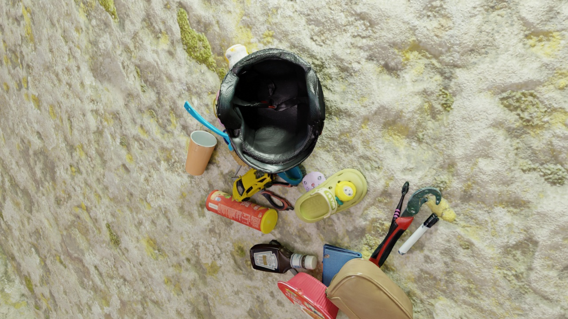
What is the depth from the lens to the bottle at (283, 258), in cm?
112.8
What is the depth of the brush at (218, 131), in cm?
111.1
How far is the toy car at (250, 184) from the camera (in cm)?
111.8
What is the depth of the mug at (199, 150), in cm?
121.6
